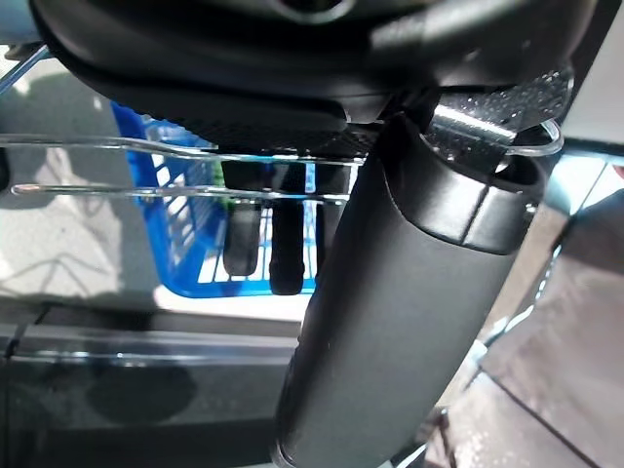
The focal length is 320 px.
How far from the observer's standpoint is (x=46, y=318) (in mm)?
514

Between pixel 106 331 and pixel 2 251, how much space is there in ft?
0.698

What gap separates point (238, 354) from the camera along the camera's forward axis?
575mm

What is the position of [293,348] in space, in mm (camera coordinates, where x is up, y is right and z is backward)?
(-241, -52, -636)

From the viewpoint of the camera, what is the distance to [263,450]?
66.5cm

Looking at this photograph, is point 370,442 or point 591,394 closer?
point 370,442

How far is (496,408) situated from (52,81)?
1.155m

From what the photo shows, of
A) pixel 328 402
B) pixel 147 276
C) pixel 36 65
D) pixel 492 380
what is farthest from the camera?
pixel 492 380

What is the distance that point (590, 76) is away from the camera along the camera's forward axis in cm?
55.5

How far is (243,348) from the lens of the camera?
1.946 feet

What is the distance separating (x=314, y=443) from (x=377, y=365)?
35mm

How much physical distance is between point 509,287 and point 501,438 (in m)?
0.398

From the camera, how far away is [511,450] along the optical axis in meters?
0.774

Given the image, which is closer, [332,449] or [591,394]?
[332,449]

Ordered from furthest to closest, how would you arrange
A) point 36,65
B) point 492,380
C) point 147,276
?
1. point 492,380
2. point 147,276
3. point 36,65

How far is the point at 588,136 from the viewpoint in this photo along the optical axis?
546 millimetres

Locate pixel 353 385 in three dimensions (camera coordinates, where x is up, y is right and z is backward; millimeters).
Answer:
(-40, 9, -81)

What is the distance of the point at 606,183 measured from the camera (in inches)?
26.54

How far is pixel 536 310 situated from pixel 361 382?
0.906 m

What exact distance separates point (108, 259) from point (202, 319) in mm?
208

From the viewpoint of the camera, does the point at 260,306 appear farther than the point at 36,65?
Yes

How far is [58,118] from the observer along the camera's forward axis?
464 millimetres

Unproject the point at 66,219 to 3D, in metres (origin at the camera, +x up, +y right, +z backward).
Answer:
(0.016, -0.421, -0.522)
